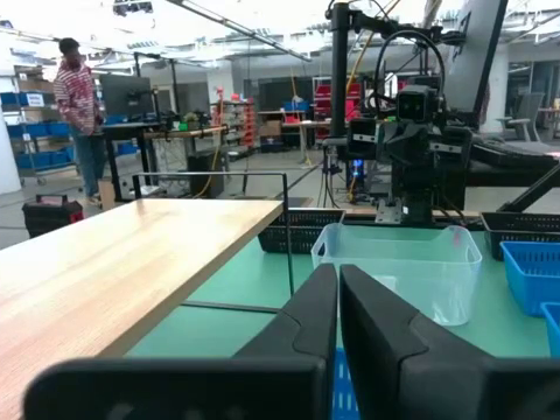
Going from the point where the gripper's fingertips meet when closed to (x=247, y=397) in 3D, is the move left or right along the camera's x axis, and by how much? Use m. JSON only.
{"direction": "left", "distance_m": 0.020}

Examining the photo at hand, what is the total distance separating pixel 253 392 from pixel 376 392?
0.135 ft

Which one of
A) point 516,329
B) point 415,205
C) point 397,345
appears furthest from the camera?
point 415,205

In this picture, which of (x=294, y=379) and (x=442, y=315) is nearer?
(x=294, y=379)

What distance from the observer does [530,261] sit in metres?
0.466

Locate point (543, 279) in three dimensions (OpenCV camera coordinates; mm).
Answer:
(290, 77, 395)

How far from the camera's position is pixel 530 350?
365mm

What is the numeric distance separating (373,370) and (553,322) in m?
0.345

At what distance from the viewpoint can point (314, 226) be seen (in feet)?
2.113

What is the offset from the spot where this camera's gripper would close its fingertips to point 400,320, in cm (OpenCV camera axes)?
(0.6, 0.0, -4.0)

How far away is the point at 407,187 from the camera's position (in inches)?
27.91

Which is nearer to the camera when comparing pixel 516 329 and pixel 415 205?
pixel 516 329

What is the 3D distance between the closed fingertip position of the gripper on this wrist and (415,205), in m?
0.588

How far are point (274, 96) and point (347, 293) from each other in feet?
13.794

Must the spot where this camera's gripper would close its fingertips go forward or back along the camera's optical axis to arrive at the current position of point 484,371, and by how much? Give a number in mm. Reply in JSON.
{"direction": "back", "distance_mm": 73}

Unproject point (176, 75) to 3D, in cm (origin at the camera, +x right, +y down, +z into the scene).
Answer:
(-110.0, -144.5, 412.9)

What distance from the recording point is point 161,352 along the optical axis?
0.410 meters

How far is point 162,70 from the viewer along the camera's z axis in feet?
13.570

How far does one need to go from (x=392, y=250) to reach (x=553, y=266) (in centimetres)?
20.3

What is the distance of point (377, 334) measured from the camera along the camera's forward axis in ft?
0.221

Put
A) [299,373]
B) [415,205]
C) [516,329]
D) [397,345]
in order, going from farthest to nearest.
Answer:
[415,205]
[516,329]
[397,345]
[299,373]

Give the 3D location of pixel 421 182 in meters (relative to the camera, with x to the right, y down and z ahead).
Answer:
(0.269, -0.052, 0.701)

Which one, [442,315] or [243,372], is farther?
[442,315]

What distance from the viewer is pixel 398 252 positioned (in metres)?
0.496

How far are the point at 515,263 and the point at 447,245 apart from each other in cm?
8.4

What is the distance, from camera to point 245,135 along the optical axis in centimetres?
405.7
